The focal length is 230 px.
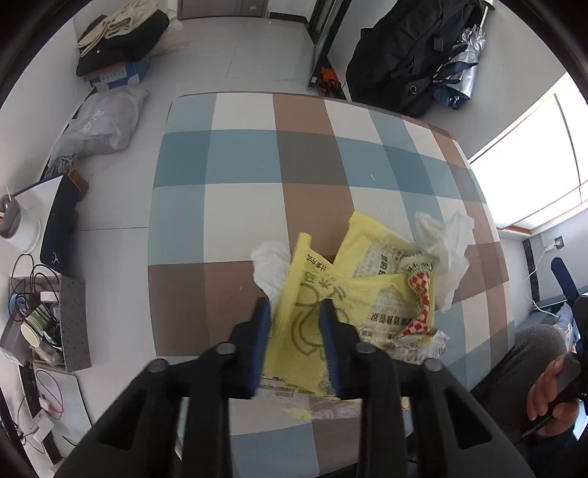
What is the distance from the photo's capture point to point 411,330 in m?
0.128

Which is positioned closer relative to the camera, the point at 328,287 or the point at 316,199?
the point at 328,287

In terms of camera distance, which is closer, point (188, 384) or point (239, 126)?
point (188, 384)

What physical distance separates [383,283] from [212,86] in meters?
1.061

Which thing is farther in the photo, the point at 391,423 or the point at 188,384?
the point at 188,384

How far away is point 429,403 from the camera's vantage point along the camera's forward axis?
0.155ft

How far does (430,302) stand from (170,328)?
0.179 m

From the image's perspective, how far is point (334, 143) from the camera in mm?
209

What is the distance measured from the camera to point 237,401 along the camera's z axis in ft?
0.412

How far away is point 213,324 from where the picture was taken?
13.8 centimetres

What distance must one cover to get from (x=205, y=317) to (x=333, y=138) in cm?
20.2

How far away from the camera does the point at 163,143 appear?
6.55 inches

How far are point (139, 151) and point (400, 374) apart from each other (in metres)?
0.874

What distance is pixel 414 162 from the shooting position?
0.235 metres

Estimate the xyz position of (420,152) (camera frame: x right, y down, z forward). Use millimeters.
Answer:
(169, -130, 245)

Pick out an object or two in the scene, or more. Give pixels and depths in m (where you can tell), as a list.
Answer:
- red-checked wrapper [419, 294]: 0.137 m
- side shelf [55, 331]
- folded umbrella [459, 66]
- white tissue [445, 239]: 0.136 m
- black bag [404, 55]
- checked tabletop [257, 154]: 0.184 m

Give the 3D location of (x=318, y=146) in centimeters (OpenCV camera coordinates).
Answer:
(2.4, -10.0, 20.2)

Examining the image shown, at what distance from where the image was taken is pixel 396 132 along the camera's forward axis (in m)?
0.244
